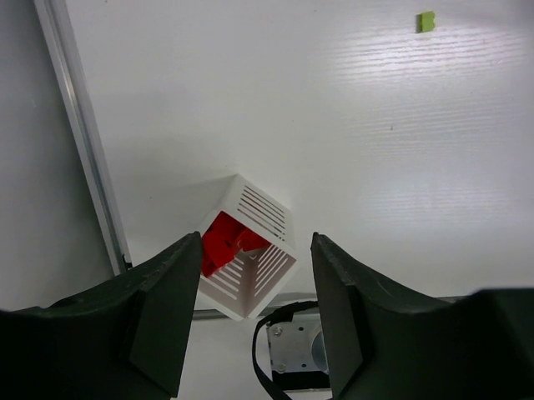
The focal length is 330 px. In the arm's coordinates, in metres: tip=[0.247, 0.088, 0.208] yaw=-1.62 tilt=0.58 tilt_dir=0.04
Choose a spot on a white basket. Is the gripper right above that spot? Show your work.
White basket: at (239, 291)
Spot straight below the gripper: (274, 161)
Offset right in the image ≈ -0.031 m
Offset up in the image ≈ -0.115 m
Image right, in the arm's axes = (cos(yaw), sin(yaw)) = (cos(-1.62), sin(-1.62)) = (-0.049, -0.999)
Image up, in the arm's axes = (-sin(yaw), cos(yaw)) = (0.999, -0.049)
Move = offset right * image right + offset up * image up = -0.031 * (-0.049, -0.999) + (-0.115) * (0.999, -0.049) = (-0.113, 0.037) m
Goal = tip + move = (0.247, 0.088) + (-0.113, 0.037) = (0.134, 0.125) m
Length of the move = sqrt((-0.113)^2 + 0.037^2) = 0.119 m
Lined up (within 0.02 m)? 0.119 >= 0.02, so no
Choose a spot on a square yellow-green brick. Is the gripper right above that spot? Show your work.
Square yellow-green brick: at (427, 18)
Spot straight below the gripper: (274, 161)
Offset right in the image ≈ 0.140 m
Offset up in the image ≈ 0.132 m
Image right, in the arm's axes = (cos(yaw), sin(yaw)) = (cos(-1.62), sin(-1.62)) = (-0.049, -0.999)
Image up, in the arm's axes = (-sin(yaw), cos(yaw)) = (0.999, -0.049)
Move = offset right * image right + offset up * image up = 0.140 * (-0.049, -0.999) + 0.132 * (0.999, -0.049) = (0.125, -0.146) m
Goal = tip + move = (0.247, 0.088) + (0.125, -0.146) = (0.372, -0.058) m
Length of the move = sqrt(0.125^2 + (-0.146)^2) = 0.192 m
Lined up (within 0.02 m)? 0.192 >= 0.02, so no
